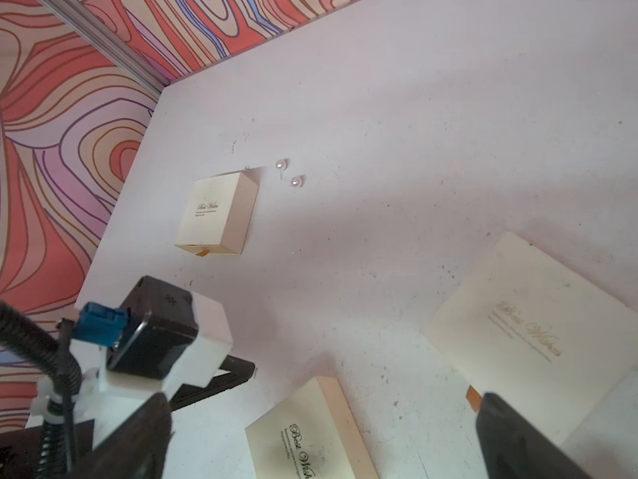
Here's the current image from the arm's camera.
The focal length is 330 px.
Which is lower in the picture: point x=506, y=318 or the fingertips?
the fingertips
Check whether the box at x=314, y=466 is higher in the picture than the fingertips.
no
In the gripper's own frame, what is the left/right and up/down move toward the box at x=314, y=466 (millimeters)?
7 left, 172 down
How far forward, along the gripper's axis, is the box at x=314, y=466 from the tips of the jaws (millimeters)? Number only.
82
